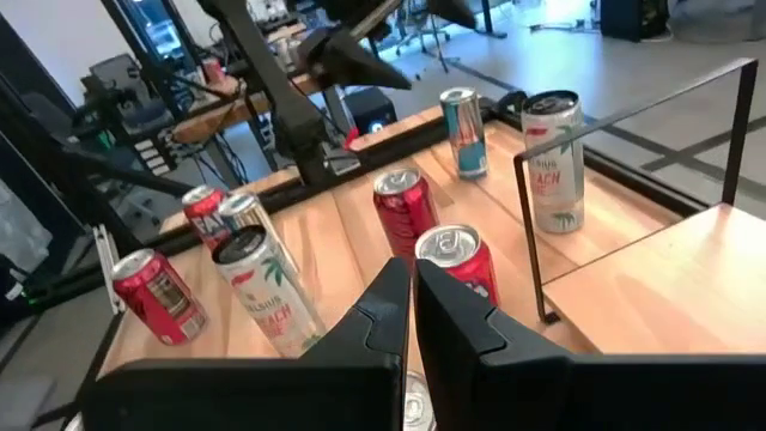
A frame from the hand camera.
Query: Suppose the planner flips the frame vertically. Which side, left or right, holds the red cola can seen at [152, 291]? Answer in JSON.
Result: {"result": "left"}
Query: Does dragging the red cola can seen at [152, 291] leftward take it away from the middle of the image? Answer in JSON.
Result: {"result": "yes"}
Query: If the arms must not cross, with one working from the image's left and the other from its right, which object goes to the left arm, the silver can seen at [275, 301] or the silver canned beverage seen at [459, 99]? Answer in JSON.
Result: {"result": "the silver can"}
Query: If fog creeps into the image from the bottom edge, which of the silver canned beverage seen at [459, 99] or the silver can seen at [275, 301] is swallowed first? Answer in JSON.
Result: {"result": "the silver can"}
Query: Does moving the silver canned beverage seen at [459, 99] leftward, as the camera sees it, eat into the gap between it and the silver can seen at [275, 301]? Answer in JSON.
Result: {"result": "yes"}
